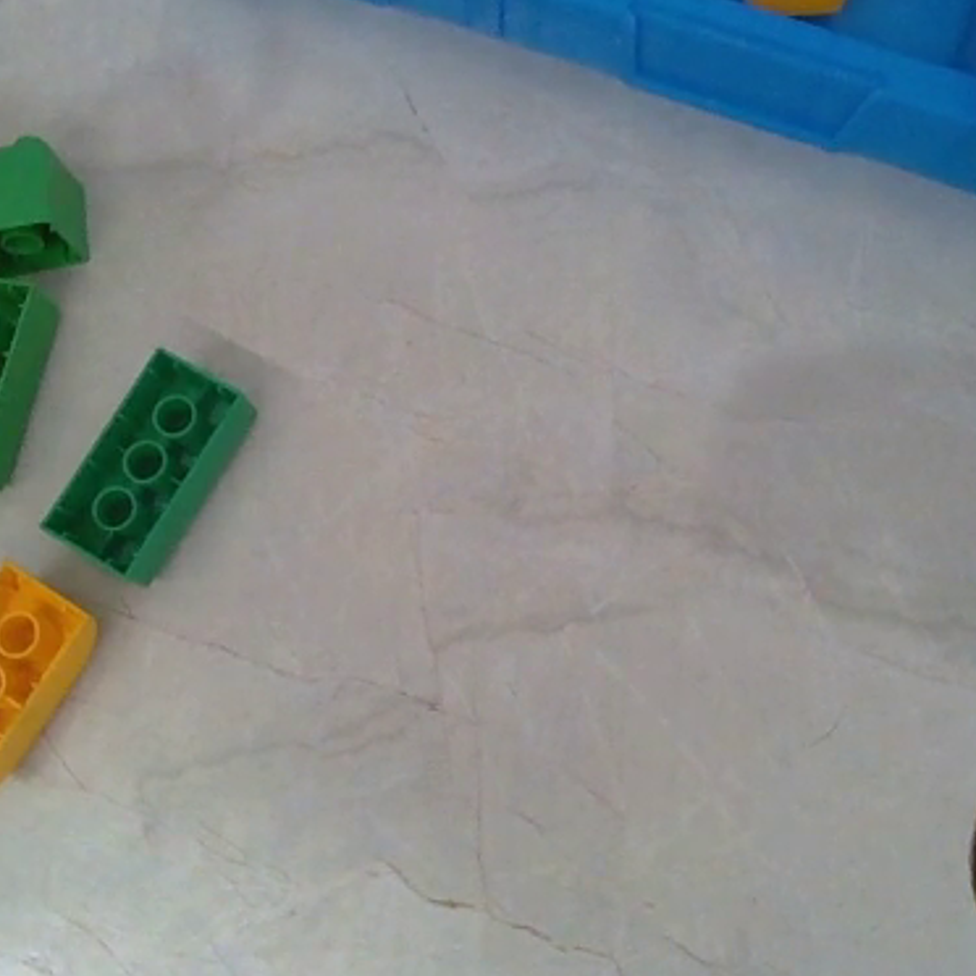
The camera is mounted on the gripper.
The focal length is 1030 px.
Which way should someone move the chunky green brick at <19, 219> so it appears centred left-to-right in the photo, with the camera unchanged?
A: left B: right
B: right
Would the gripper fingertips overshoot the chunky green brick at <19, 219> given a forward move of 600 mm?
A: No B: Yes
B: Yes
